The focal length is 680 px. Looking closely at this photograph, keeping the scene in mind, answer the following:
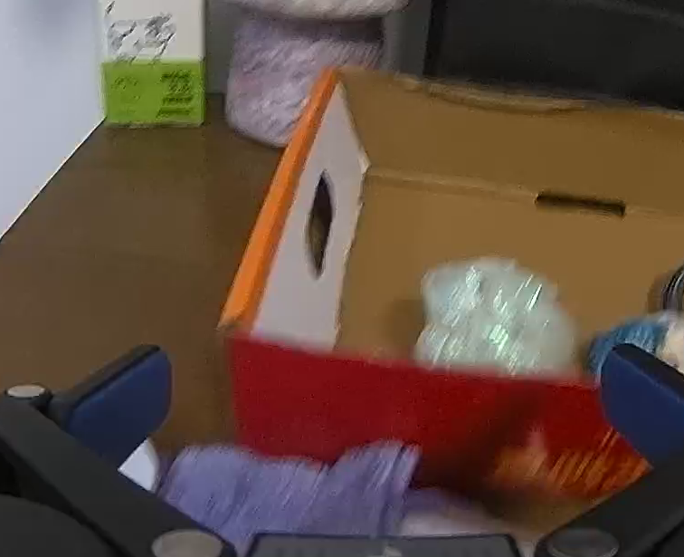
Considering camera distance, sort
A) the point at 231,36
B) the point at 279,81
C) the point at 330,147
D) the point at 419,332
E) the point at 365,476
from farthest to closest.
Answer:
the point at 231,36 > the point at 279,81 > the point at 330,147 > the point at 419,332 > the point at 365,476

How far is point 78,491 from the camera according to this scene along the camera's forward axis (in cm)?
7.4

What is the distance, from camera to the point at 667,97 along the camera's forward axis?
0.40 meters

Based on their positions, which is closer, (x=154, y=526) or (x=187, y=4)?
(x=154, y=526)

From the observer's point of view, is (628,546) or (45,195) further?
(45,195)

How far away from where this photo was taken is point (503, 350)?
0.776ft

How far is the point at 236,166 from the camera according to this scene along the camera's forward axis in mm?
423

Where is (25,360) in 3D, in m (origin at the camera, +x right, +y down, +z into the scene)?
(-0.139, 0.040, 0.275)

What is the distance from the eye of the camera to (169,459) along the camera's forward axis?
0.796 ft

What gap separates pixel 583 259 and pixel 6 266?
31.2cm

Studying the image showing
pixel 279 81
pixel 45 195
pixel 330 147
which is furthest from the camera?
pixel 279 81

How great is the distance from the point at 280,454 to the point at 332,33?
27.1 cm

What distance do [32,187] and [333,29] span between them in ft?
1.30

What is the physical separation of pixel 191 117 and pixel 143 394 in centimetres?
36.4

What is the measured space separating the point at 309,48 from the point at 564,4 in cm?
16.0

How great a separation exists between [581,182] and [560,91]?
0.06 meters

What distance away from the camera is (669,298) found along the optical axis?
31.4 cm

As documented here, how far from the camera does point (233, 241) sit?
35.9 cm

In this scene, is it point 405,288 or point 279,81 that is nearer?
point 405,288

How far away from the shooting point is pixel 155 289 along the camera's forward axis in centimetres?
32.3

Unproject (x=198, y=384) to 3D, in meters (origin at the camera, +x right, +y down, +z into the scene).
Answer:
(-0.059, 0.045, 0.275)

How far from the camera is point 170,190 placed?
39.6 cm

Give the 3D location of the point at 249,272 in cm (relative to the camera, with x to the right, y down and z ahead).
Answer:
(-3.0, -0.2, 21.7)
